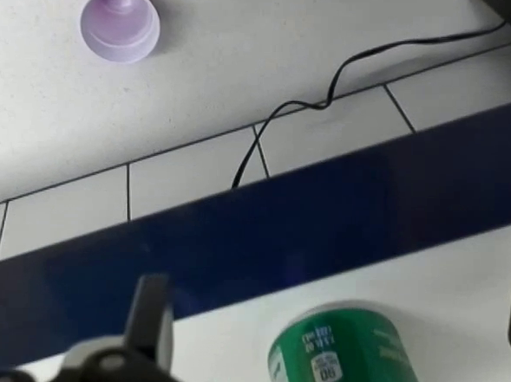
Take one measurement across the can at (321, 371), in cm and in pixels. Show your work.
Physical span: about 5.5 cm
Opposite edges: (270, 376), (411, 365)
Span in pixels = sqrt((411 - 270)^2 + (376 - 365)^2) = 141 px
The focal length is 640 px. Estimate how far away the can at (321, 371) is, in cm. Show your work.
Distance from the camera = focal length * physical span / span in pixels = 640 * 5.5 / 141 = 25.0 cm
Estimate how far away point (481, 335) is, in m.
0.284
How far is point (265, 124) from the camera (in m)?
0.959
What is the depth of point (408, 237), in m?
0.256
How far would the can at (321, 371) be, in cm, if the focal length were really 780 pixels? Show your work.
Distance from the camera = focal length * physical span / span in pixels = 780 * 5.5 / 141 = 30.4 cm
